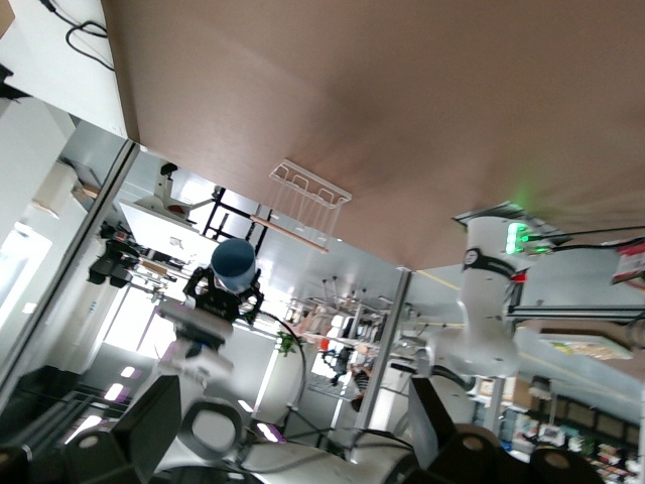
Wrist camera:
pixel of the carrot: Carrot not visible.
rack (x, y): (307, 200)
